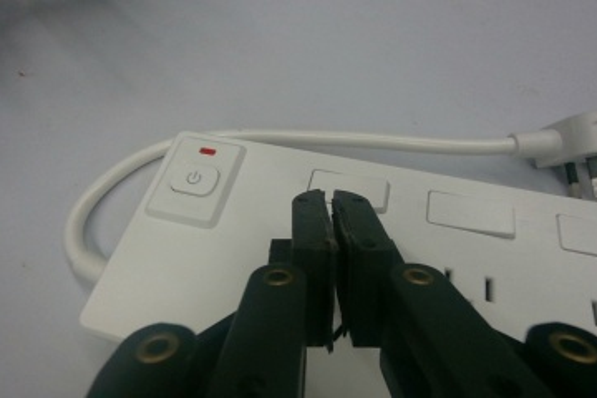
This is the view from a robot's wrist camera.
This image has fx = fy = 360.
**Question:** Determine whether the power button at pixel column 194, row 178 is narrower than 7 millimetres.
**Answer:** no

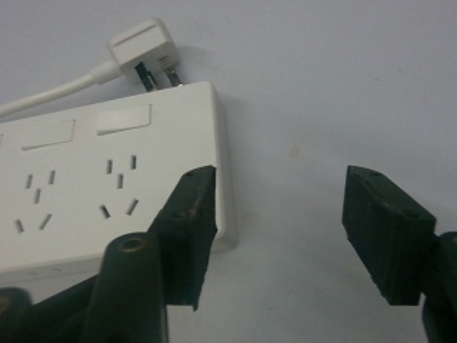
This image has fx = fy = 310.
**Question:** Determine whether the plug at pixel column 142, row 46 is narrower than 50 millimetres.
**Answer:** yes

